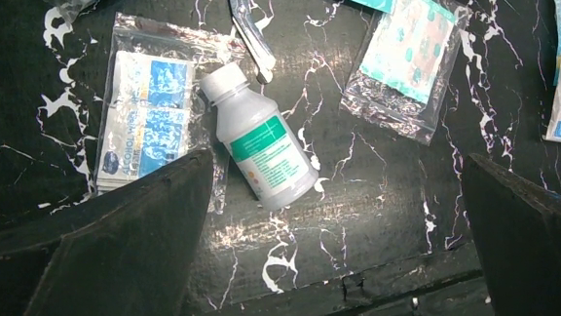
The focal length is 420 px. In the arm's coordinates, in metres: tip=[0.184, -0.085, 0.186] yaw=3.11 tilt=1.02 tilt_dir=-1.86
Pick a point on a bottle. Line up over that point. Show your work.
Bottle: pixel (253, 131)
Where the gripper would land: (258, 155)
Error right in the picture ≈ -0.004 m
Error up in the picture ≈ 0.016 m
Picture right, in the arm's axes = (cos(yaw), sin(yaw)) = (cos(3.11), sin(3.11)) = (-1.000, 0.032)
Picture up, in the arm's axes = (-sin(yaw), cos(yaw)) = (-0.032, -1.000)
Move = error right × picture right + error up × picture up = -0.004 × (-1.000, 0.032) + 0.016 × (-0.032, -1.000) = (0.003, -0.016) m
Goal = tip + move = (0.184, -0.085) + (0.003, -0.016) = (0.187, -0.101) m
Distance to move = √(0.003² + (-0.016)²) = 0.016 m
Lined up before the move (within 0.02 m)? 0.016 < 0.02, so yes
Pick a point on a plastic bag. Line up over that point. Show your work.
Plastic bag: pixel (399, 75)
Where the gripper would land: (258, 155)
Error right in the picture ≈ 0.126 m
Error up in the picture ≈ 0.067 m
Picture right, in the arm's axes = (cos(yaw), sin(yaw)) = (cos(3.11), sin(3.11)) = (-1.000, 0.032)
Picture up, in the arm's axes = (-sin(yaw), cos(yaw)) = (-0.032, -1.000)
Move = error right × picture right + error up × picture up = 0.126 × (-1.000, 0.032) + 0.067 × (-0.032, -1.000) = (-0.128, -0.063) m
Goal = tip + move = (0.184, -0.085) + (-0.128, -0.063) = (0.056, -0.148) m
Distance to move = √((-0.128)² + (-0.063)²) = 0.143 m
Lined up before the move (within 0.02 m)? 0.143 ≥ 0.02, so no
